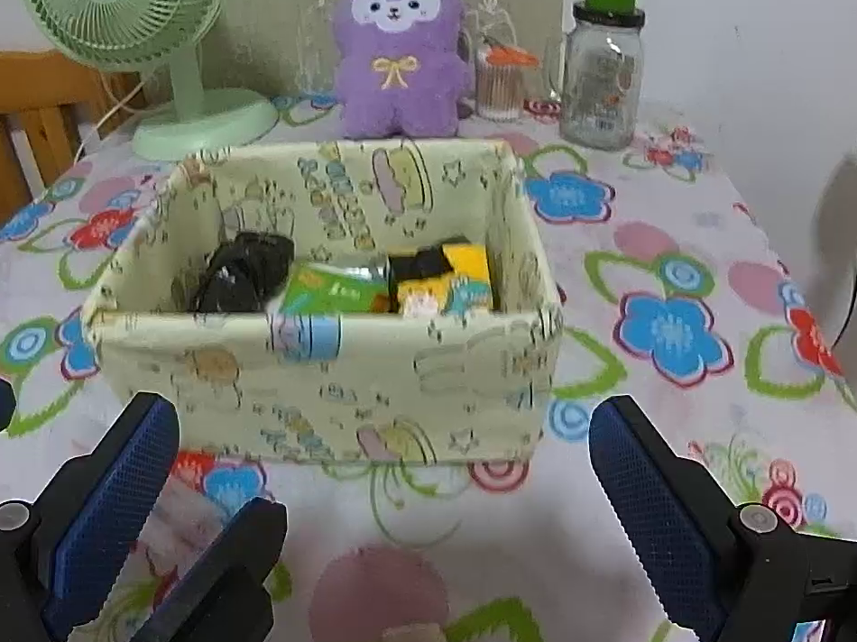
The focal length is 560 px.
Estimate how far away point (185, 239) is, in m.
0.302
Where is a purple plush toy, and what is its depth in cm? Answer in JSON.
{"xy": [401, 47], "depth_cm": 52.1}
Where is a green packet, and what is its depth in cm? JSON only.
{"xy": [328, 294], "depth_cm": 27.8}
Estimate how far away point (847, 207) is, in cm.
63.4
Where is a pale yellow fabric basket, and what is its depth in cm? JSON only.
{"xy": [333, 398], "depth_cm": 22.0}
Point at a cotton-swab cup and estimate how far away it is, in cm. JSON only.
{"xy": [499, 81], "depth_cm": 56.3}
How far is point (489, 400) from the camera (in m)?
0.219
